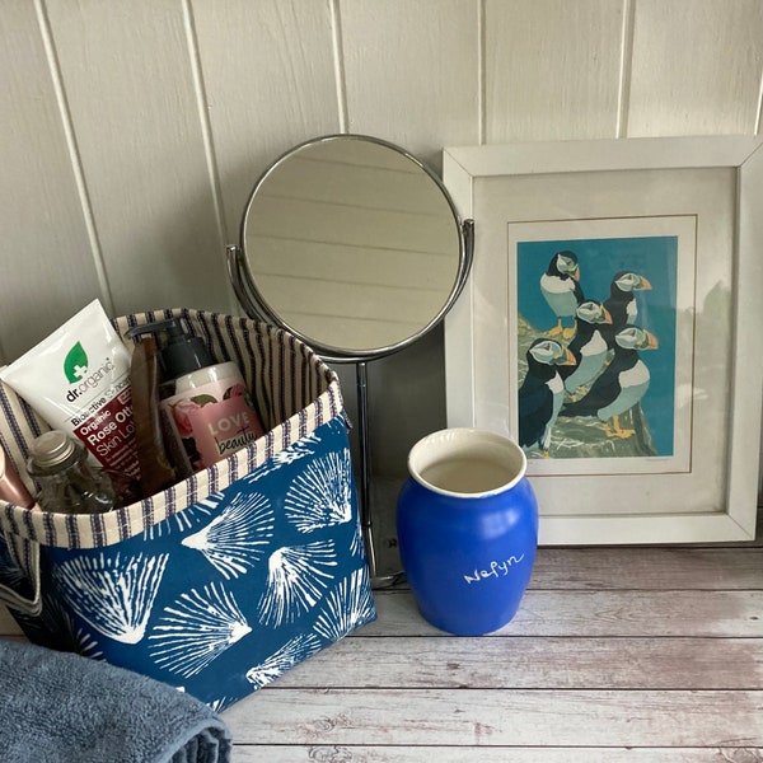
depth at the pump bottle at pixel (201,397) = 85 cm
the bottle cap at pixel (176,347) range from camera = 86 cm
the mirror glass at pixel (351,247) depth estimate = 89 cm
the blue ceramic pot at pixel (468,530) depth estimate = 83 cm
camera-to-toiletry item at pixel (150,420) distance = 85 cm
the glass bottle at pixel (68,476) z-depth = 80 cm
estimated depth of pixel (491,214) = 90 cm
